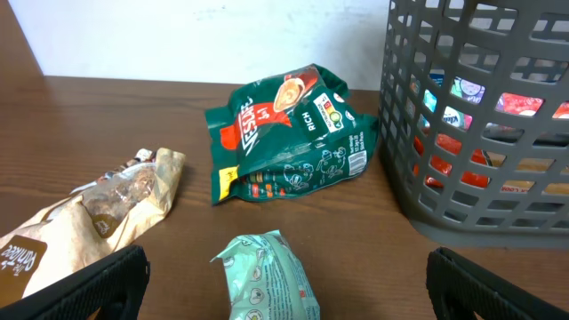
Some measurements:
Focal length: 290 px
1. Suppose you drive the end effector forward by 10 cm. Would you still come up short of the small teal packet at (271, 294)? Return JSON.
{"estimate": false}
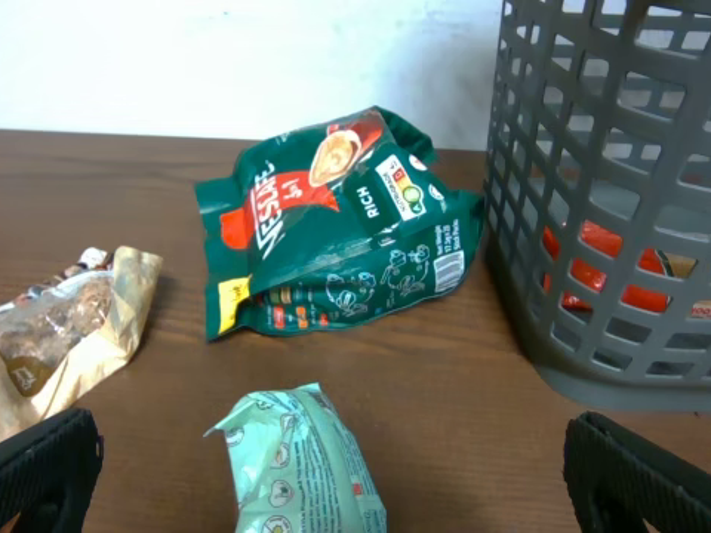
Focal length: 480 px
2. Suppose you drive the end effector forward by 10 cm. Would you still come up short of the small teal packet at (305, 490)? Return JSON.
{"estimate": false}
